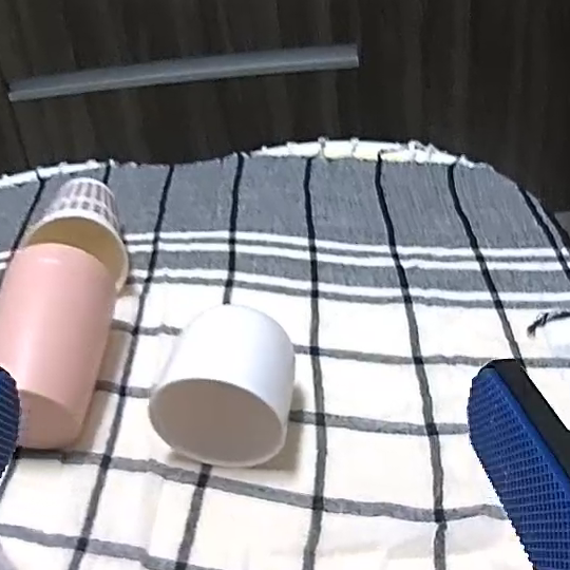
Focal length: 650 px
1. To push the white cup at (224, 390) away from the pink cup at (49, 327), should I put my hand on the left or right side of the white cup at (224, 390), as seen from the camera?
left
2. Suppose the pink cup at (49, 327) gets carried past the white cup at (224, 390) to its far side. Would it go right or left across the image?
right
